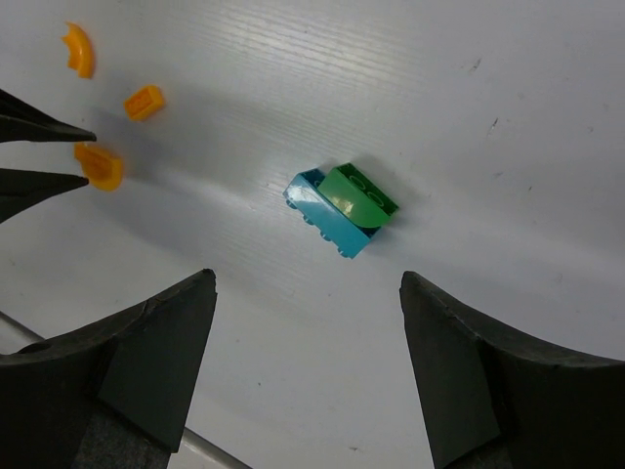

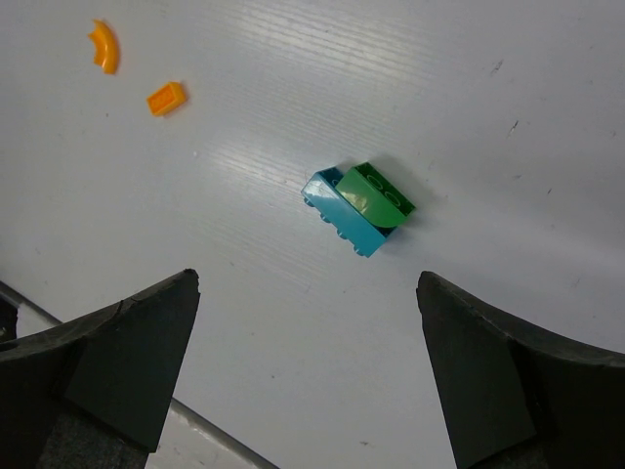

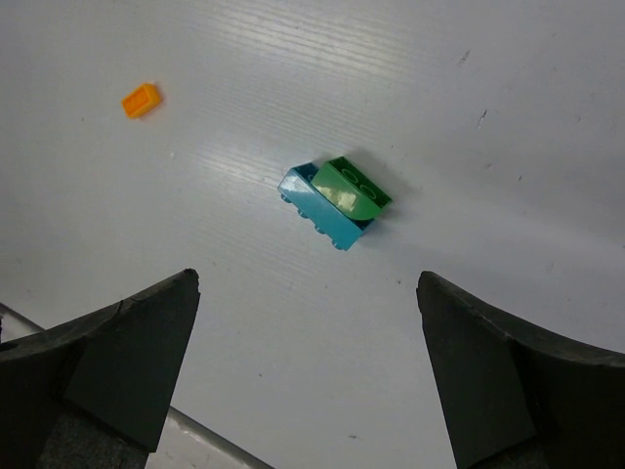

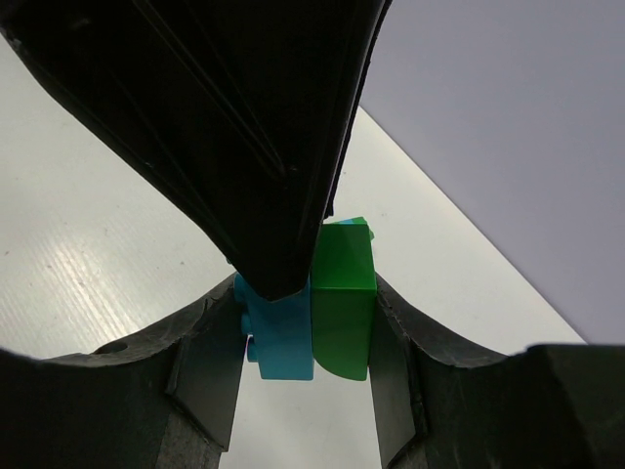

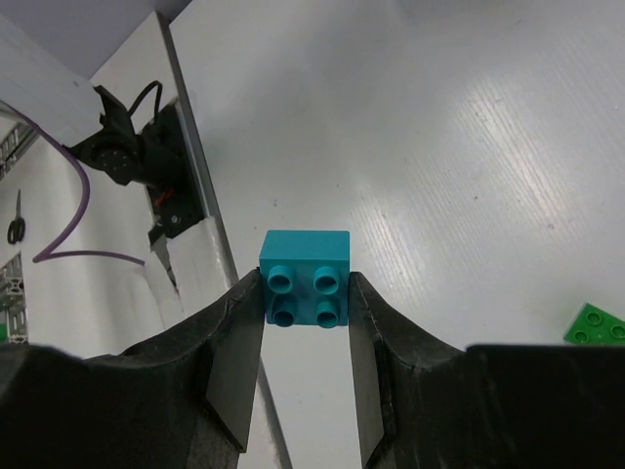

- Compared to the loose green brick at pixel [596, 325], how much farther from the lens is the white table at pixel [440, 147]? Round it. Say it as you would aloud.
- Ten centimetres.
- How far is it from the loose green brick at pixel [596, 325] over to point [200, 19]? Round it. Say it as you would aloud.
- Sixty-three centimetres.
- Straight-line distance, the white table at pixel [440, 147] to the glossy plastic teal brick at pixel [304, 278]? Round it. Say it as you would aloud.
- Twenty-eight centimetres.
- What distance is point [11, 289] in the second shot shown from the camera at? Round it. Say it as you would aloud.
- Fifty-one centimetres.
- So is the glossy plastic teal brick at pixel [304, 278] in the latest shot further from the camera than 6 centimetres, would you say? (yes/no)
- Yes.
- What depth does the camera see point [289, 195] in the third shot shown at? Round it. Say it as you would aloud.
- Twenty-six centimetres.
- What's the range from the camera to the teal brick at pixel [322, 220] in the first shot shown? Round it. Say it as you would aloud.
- Twenty-five centimetres.
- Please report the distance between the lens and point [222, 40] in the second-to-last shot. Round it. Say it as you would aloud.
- Seven centimetres.
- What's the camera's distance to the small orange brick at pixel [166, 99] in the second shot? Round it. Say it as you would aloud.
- Thirty-one centimetres.
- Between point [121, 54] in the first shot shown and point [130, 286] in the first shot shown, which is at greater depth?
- Point [130, 286] in the first shot shown.
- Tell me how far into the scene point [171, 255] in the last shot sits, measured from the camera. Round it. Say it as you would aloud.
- Fifty-three centimetres.
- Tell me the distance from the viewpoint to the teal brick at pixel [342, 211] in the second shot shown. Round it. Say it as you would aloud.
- Twenty-five centimetres.
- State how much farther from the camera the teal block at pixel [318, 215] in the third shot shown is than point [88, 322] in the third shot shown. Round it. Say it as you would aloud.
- Sixteen centimetres.
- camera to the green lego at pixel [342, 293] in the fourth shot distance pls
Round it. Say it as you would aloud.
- Eleven centimetres.
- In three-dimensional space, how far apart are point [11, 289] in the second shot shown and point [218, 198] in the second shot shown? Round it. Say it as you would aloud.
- Thirty-nine centimetres.
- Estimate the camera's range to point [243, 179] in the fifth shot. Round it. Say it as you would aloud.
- Forty-nine centimetres.
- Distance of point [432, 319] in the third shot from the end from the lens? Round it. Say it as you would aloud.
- Thirteen centimetres.
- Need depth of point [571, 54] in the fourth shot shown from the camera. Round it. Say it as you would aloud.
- Forty-four centimetres.
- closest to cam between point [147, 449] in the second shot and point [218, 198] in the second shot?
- Point [147, 449] in the second shot.
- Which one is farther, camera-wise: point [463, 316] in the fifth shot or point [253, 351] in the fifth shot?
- Point [463, 316] in the fifth shot.
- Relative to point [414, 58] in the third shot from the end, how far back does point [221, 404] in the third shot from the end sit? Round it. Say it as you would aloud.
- Sixteen centimetres.
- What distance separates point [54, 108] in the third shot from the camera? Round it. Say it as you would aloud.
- Thirty-six centimetres.
